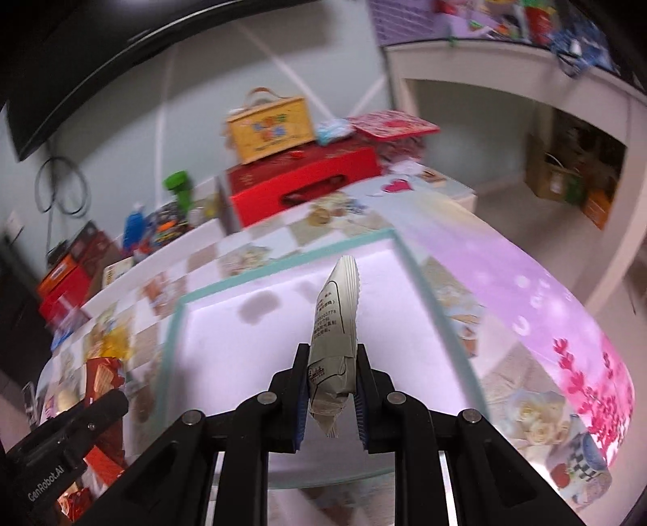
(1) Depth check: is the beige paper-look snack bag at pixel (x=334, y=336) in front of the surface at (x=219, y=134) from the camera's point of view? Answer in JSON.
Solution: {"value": true}
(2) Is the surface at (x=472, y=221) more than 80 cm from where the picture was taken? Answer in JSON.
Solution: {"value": false}
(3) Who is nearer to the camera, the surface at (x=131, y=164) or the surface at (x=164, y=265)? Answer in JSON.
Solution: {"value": "surface at (x=164, y=265)"}
